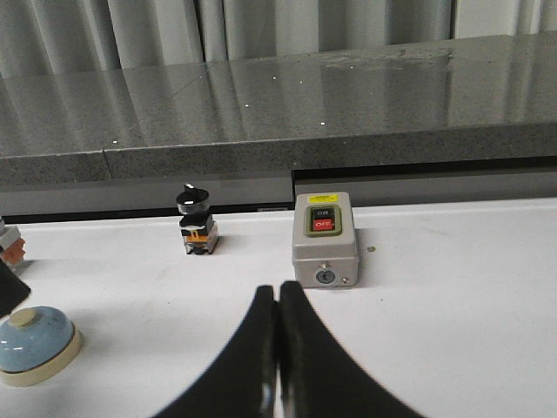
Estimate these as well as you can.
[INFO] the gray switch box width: 5.5 cm.
